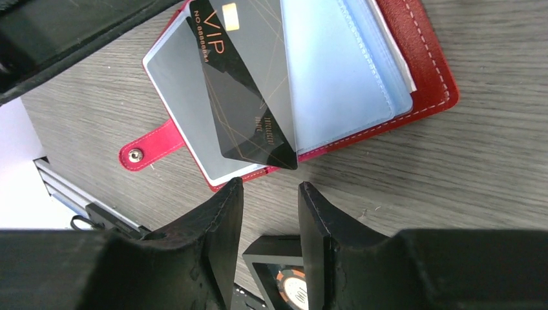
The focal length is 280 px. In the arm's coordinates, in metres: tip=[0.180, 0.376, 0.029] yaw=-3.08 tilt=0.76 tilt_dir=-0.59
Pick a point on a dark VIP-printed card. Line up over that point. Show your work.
Dark VIP-printed card: at (238, 31)
Spot straight below the gripper: (287, 175)
Gap right in the picture ≈ -0.020 m
Gap up in the picture ≈ 0.075 m
Picture right, in the arm's axes = (cos(yaw), sin(yaw)) = (cos(-3.08), sin(-3.08)) = (-0.998, -0.062)
Picture up, in the arm's axes = (-sin(yaw), cos(yaw)) = (0.062, -0.998)
Move = gap right * picture right + gap up * picture up = -0.020 * (-0.998, -0.062) + 0.075 * (0.062, -0.998) = (0.025, -0.074) m
Target = tip + move = (0.180, 0.376) + (0.025, -0.074) = (0.205, 0.302) m
Distance to move = sqrt(0.025^2 + (-0.074)^2) = 0.078 m
Lined up before moving (within 0.02 m)? 0.078 >= 0.02, so no
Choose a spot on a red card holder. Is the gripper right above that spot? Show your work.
Red card holder: at (434, 97)
Spot straight below the gripper: (287, 175)
Gap right in the picture ≈ 0.065 m
Gap up in the picture ≈ 0.057 m
Picture right, in the arm's axes = (cos(yaw), sin(yaw)) = (cos(-3.08), sin(-3.08)) = (-0.998, -0.062)
Picture up, in the arm's axes = (-sin(yaw), cos(yaw)) = (0.062, -0.998)
Move = gap right * picture right + gap up * picture up = 0.065 * (-0.998, -0.062) + 0.057 * (0.062, -0.998) = (-0.061, -0.061) m
Target = tip + move = (0.180, 0.376) + (-0.061, -0.061) = (0.119, 0.315) m
Distance to move = sqrt((-0.061)^2 + (-0.061)^2) = 0.086 m
Lined up (within 0.02 m)? 0.086 >= 0.02, so no
